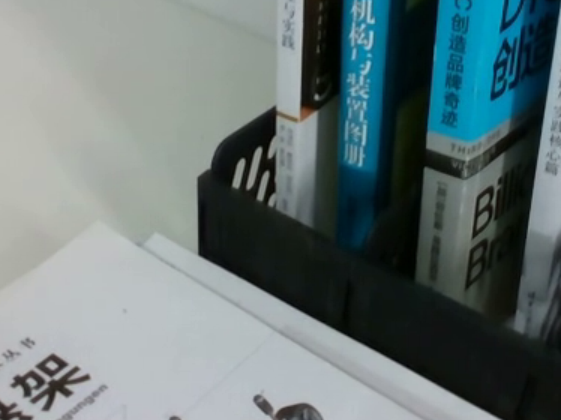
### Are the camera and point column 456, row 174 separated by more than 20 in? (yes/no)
no

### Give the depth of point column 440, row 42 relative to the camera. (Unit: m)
Depth: 0.363 m.

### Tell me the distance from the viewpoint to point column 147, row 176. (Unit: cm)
Depth: 54.4 cm.

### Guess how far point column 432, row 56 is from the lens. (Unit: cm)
I'd estimate 40.3 cm.

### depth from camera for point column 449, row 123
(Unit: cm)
Roughly 37.8 cm.

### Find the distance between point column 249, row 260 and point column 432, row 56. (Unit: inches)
4.8 in

